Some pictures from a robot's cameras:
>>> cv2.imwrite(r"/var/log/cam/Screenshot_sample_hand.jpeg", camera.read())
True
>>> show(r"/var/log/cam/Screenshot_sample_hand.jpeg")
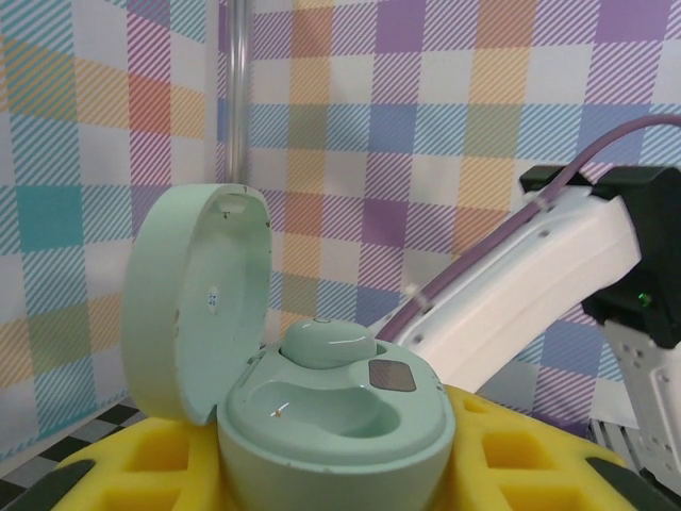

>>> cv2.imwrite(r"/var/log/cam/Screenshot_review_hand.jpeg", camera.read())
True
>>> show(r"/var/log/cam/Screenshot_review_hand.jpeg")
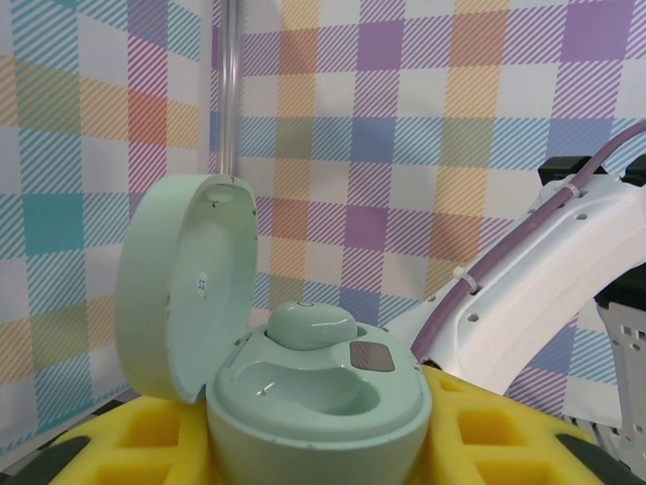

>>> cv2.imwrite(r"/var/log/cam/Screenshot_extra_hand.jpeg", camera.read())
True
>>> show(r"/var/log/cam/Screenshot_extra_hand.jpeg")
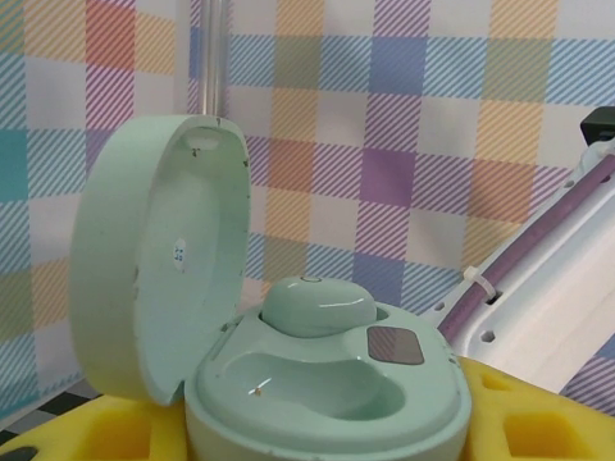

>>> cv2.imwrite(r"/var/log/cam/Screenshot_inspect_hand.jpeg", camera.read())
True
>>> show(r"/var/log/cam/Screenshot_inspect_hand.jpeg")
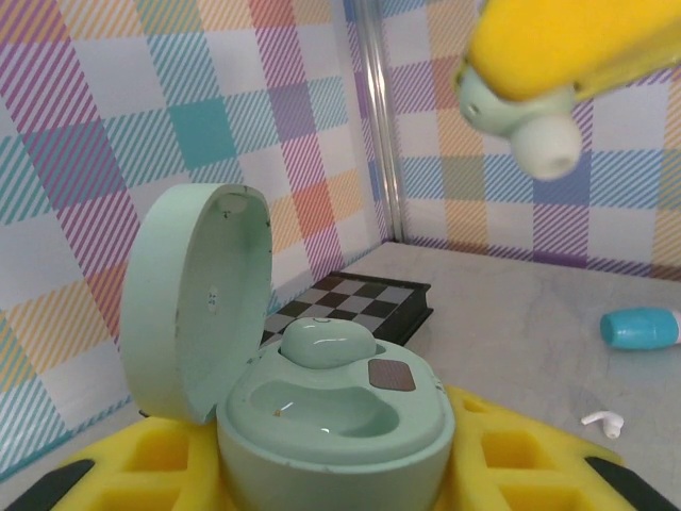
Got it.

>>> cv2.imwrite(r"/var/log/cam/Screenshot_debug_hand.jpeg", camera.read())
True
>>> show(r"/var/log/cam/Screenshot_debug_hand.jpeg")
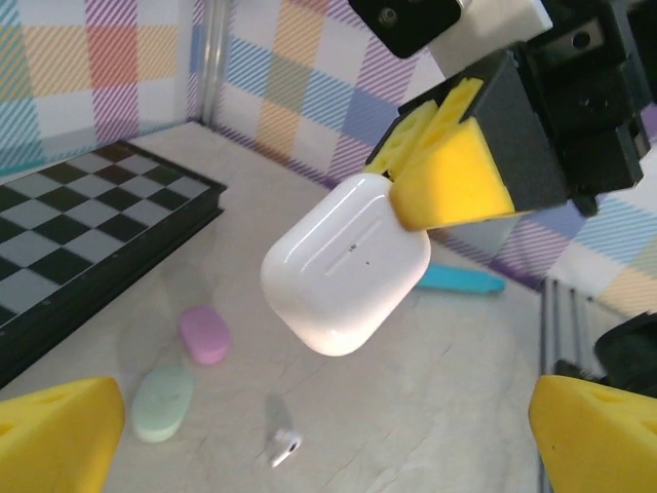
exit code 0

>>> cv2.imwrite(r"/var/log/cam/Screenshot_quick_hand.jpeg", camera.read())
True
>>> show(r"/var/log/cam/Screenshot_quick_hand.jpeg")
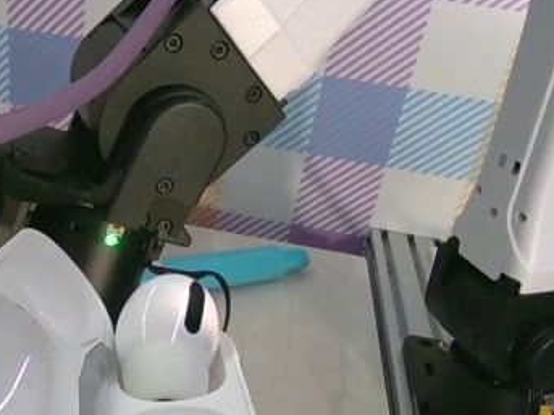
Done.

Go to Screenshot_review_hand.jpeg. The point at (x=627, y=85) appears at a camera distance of 61.6 cm.
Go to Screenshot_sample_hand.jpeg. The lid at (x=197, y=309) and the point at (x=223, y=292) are 1.1 cm apart.
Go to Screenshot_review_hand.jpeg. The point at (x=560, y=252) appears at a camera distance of 21.5 cm.
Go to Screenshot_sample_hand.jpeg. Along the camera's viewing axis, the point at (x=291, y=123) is 85.9 cm out.
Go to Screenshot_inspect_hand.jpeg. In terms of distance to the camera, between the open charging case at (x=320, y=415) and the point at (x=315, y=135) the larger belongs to the point at (x=315, y=135).
